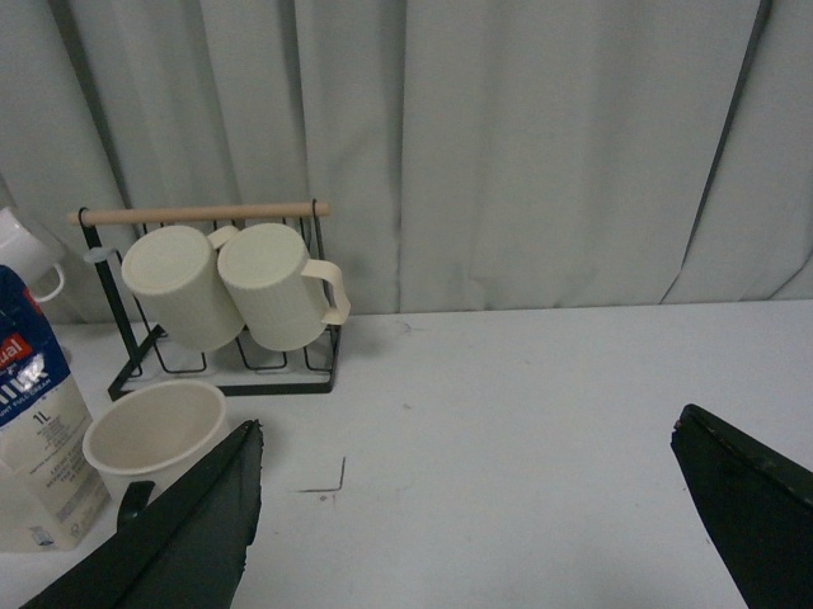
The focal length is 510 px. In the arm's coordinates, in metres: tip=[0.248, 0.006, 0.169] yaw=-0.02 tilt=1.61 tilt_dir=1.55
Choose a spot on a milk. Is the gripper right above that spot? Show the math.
Milk: pixel (32, 420)
Where the gripper would land: below the picture
Offset right in the picture ≈ -0.250 m
Offset up in the picture ≈ 0.171 m
Picture right, in the arm's axes = (cos(yaw), sin(yaw)) = (cos(-0.02), sin(-0.02)) = (1.000, -0.020)
Picture up, in the arm's axes = (-sin(yaw), cos(yaw)) = (0.020, 1.000)
Move = offset right * picture right + offset up * picture up = -0.250 * (1.000, -0.020) + 0.171 * (0.020, 1.000) = (-0.247, 0.176) m
Goal = tip + move = (0.248, 0.006) + (-0.247, 0.176) = (0.001, 0.182) m
Length of the move = sqrt((-0.247)^2 + 0.176^2) = 0.303 m
Lined up (within 0.02 m)? 0.303 >= 0.02, so no
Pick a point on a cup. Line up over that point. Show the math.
Cup: pixel (154, 425)
Where the gripper would land: below the picture
Offset right in the picture ≈ -0.213 m
Offset up in the picture ≈ 0.230 m
Picture right, in the arm's axes = (cos(yaw), sin(yaw)) = (cos(-0.02), sin(-0.02)) = (1.000, -0.020)
Picture up, in the arm's axes = (-sin(yaw), cos(yaw)) = (0.020, 1.000)
Move = offset right * picture right + offset up * picture up = -0.213 * (1.000, -0.020) + 0.230 * (0.020, 1.000) = (-0.208, 0.234) m
Goal = tip + move = (0.248, 0.006) + (-0.208, 0.234) = (0.040, 0.240) m
Length of the move = sqrt((-0.208)^2 + 0.234^2) = 0.313 m
Lined up before moving (within 0.02 m)? 0.313 >= 0.02, so no
